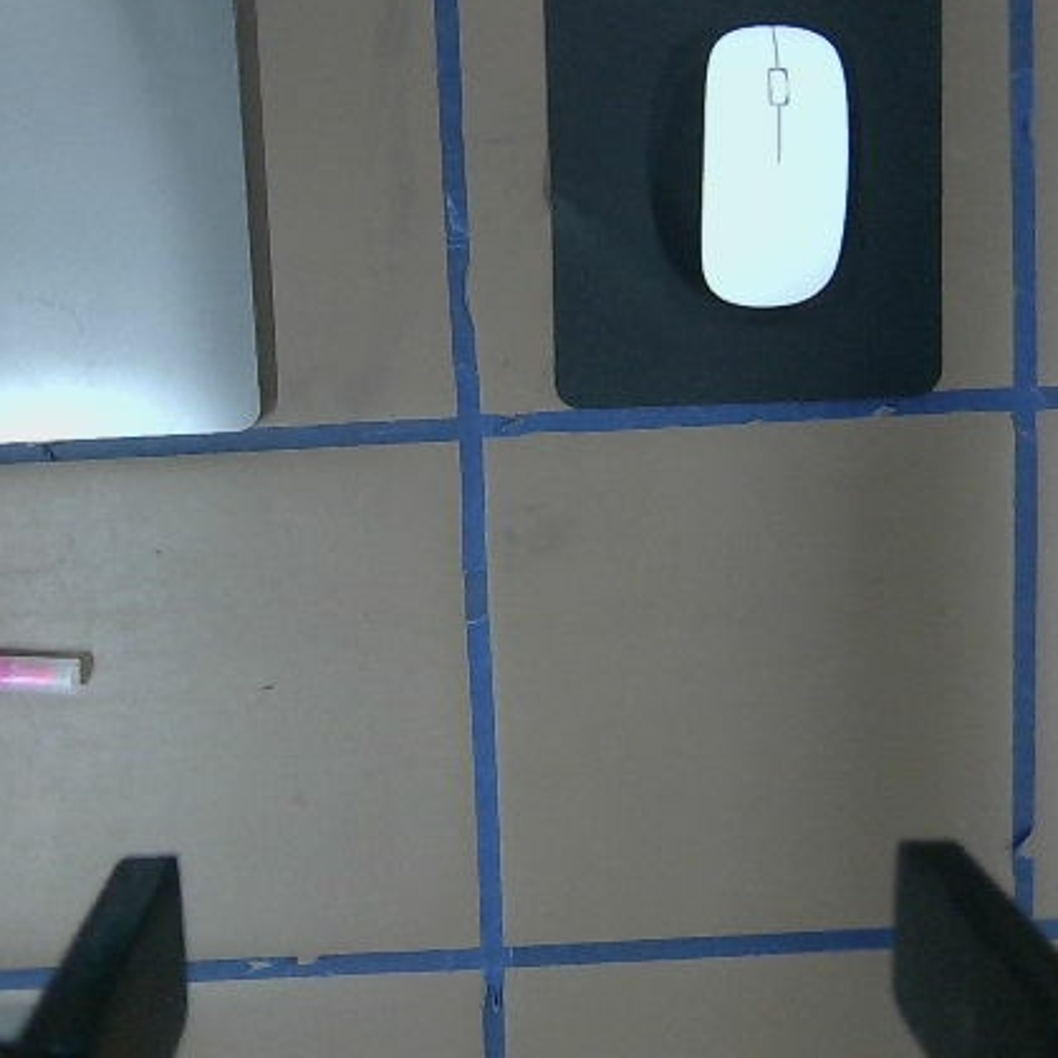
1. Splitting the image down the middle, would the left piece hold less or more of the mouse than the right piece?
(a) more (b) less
b
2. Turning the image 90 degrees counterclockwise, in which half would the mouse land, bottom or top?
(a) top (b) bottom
a
